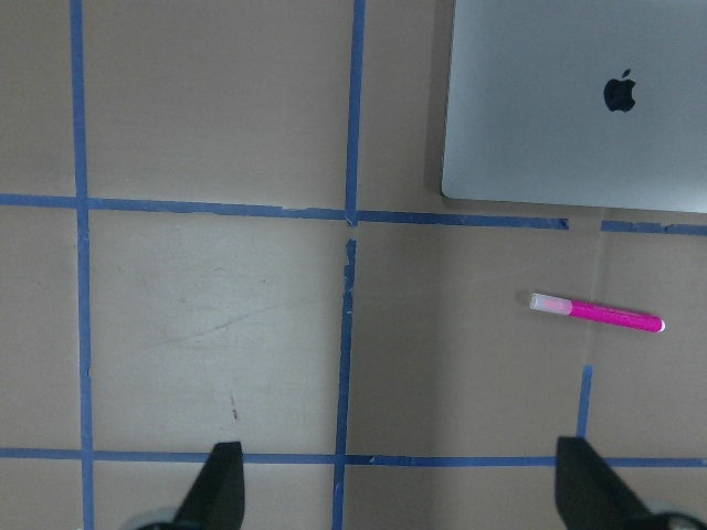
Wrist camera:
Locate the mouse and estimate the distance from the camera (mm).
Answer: I can't spot any mouse.
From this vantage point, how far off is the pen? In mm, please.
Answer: 485 mm
